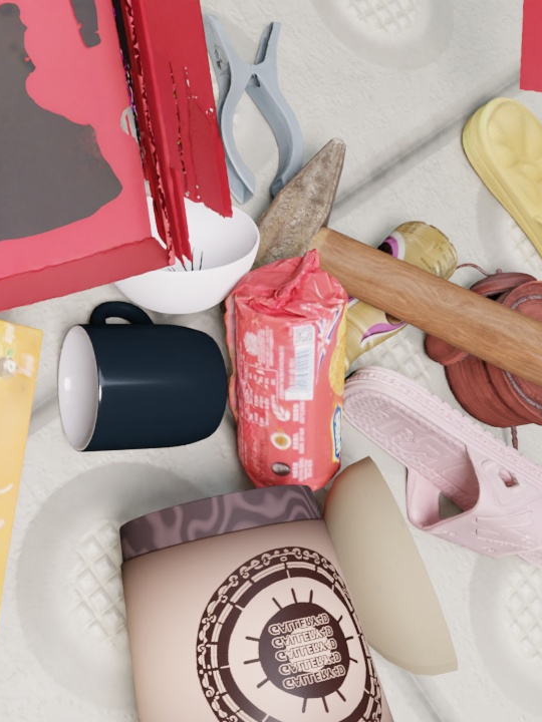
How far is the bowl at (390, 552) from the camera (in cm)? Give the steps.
Edges: (351, 463), (426, 675)
Physical size ≈ 15.6 cm
Size in the image = √((426 - 351)² + (675 - 463)²) = 225 px
Focal length ≈ 920 px
Distance = focal length × physical size / size in the image = 920 × 15.6 / 225 = 63.8 cm
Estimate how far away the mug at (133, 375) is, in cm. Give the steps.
Edges: (58, 375), (227, 375)
Physical size ≈ 11.7 cm
Size in the image = 227 - 58 = 169 px
Distance = focal length × physical size / size in the image = 920 × 11.7 / 169 = 63.7 cm
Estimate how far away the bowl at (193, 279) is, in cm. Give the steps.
Edges: (239, 208), (150, 311)
Physical size ≈ 9.7 cm
Size in the image = √((239 - 150)² + (311 - 208)²) = 136 px
Distance = focal length × physical size / size in the image = 920 × 9.7 / 136 = 65.6 cm
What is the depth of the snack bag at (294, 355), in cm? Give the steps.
Edges: (313, 248), (313, 491)
Physical size ≈ 16.9 cm
Size in the image = 491 - 248 = 243 px
Distance = focal length × physical size / size in the image = 920 × 16.9 / 243 = 64.0 cm
